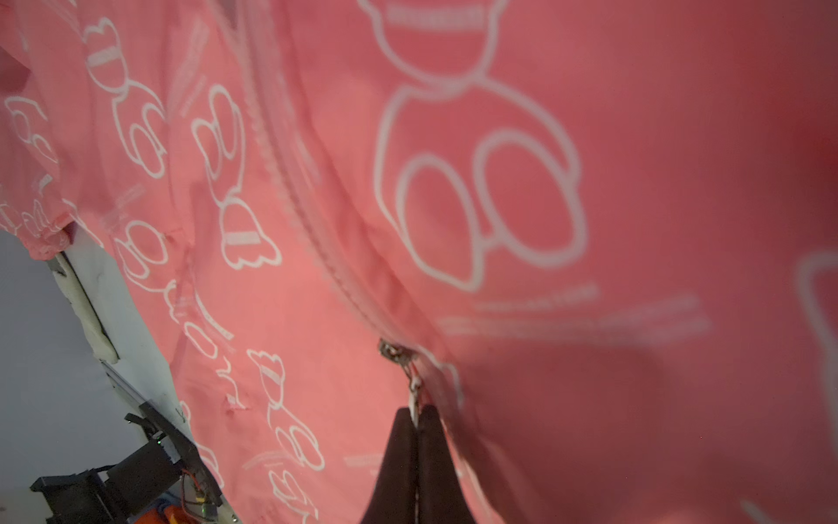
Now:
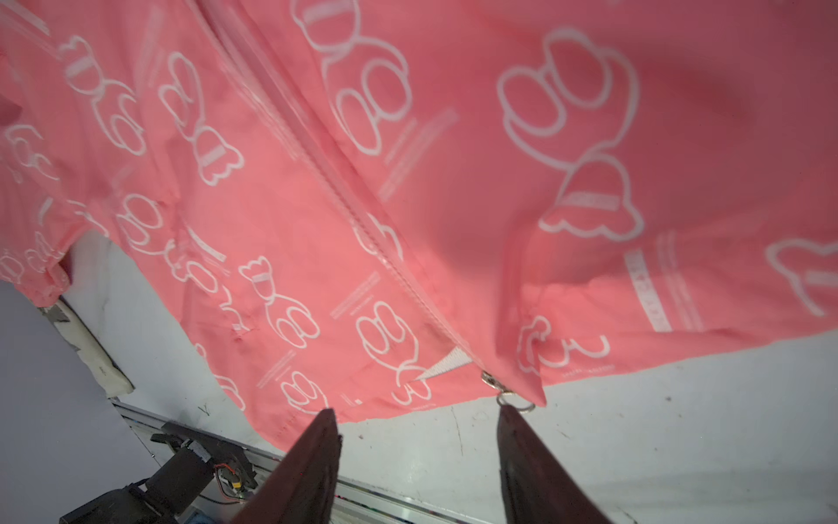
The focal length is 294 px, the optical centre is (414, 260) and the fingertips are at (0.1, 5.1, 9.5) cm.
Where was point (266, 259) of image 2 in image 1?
[281, 362]
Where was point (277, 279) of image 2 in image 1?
[288, 392]
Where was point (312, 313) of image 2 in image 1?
[320, 446]
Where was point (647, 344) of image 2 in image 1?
out of view
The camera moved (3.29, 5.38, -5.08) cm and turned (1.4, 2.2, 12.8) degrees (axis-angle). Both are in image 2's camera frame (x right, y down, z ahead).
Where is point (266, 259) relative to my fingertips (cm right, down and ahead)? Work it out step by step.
Match in image 1: (281, 362)
Lens distortion: small
Corrected for the turn = (281, 362) rotated by (-1.4, -2.2, -12.8) degrees = (293, 401)
Shift in y = 401 − 259 = 142 px
Pixels from centre = 401 − 260 = 141 px
Depth = (focal length × move down − pixels from centre × move ahead) ÷ shift = (294 × 5.38 − 141 × (-5.08)) ÷ 142 = (1581.72 − (-716.28)) ÷ 142 = 2298 ÷ 142 = 16.2 cm
Right of the camera = (x − centre x) × depth ÷ focal length = (266 − 414) × 16.2 ÷ 294 = -8.2 cm
Down from the camera = (y − centre y) × depth ÷ focal length = (259 − 260) × 16.2 ÷ 294 = -0.1 cm
Offset = (right, down, depth) − fingertips = (-8.2, -0.1, 16.2) − (0.1, 5.1, 9.5) = (-8.3, -5.2, 6.7) cm
Is that point where the fingertips would close? no
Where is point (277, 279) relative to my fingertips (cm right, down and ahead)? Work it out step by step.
Match in image 1: (288, 392)
Lens distortion: small
Corrected for the turn = (288, 392) rotated by (-1.4, -2.2, -12.8) degrees = (307, 430)
Shift in y = 430 − 279 = 151 px
Pixels from centre = 430 − 260 = 170 px
Depth = (focal length × move down − pixels from centre × move ahead) ÷ shift = (294 × 5.38 − 170 × (-5.08)) ÷ 151 = (1581.72 − (-863.6)) ÷ 151 = 2445.32 ÷ 151 = 16.2 cm
Right of the camera = (x − centre x) × depth ÷ focal length = (277 − 414) × 16.2 ÷ 294 = -7.5 cm
Down from the camera = (y − centre y) × depth ÷ focal length = (279 − 260) × 16.2 ÷ 294 = 1.0 cm
Offset = (right, down, depth) − fingertips = (-7.5, 1.0, 16.2) − (0.1, 5.1, 9.5) = (-7.6, -4.1, 6.7) cm
Is that point where the fingertips would close? no
